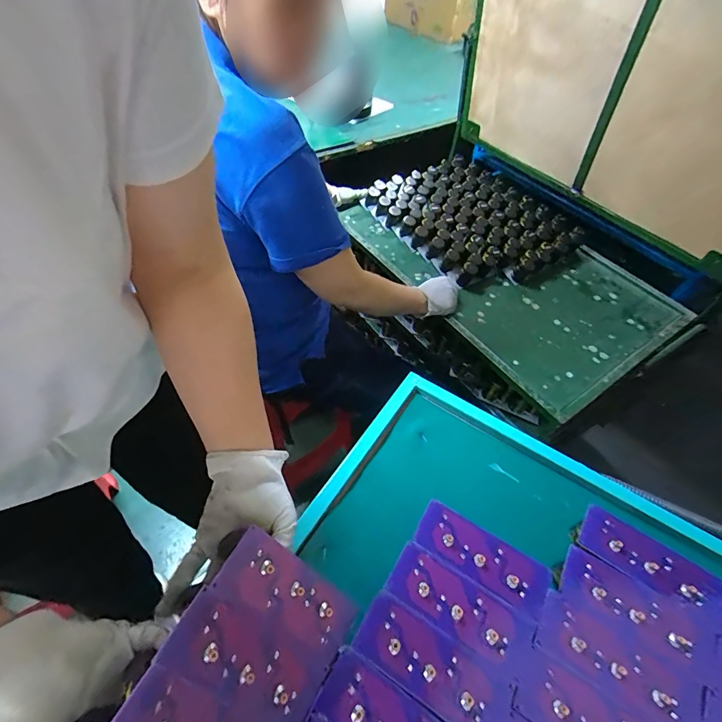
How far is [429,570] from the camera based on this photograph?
15.38 inches

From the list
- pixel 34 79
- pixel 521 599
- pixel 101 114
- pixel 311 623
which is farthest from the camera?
pixel 521 599

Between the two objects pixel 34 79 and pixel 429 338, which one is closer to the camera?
pixel 34 79

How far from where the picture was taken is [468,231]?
1007mm

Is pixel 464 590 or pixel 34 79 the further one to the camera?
pixel 464 590

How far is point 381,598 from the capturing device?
1.229 ft

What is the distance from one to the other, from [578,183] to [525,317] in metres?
0.432

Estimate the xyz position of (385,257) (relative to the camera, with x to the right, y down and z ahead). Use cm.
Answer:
(6.4, -27.1, 101.0)

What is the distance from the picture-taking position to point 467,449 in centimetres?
53.2

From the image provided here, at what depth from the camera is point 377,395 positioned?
2.693 feet

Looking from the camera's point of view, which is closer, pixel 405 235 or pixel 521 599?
pixel 521 599

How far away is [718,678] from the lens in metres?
0.355

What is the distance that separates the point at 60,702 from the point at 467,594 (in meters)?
0.335

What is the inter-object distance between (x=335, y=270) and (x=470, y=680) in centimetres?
55.1

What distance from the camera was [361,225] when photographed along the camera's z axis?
3.656 feet

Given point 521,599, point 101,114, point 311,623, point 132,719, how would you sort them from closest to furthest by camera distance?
point 101,114, point 132,719, point 311,623, point 521,599

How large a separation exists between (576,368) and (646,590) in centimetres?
52.3

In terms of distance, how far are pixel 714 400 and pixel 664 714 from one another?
4.333ft

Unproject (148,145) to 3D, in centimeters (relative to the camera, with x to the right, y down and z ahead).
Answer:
(-11.7, -11.9, 21.2)

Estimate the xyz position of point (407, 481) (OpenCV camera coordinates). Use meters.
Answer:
(0.063, 0.164, 0.522)

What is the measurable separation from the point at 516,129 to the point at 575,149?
0.177 metres

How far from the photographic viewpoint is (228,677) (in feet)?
0.957

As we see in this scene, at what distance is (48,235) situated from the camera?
7.10 inches
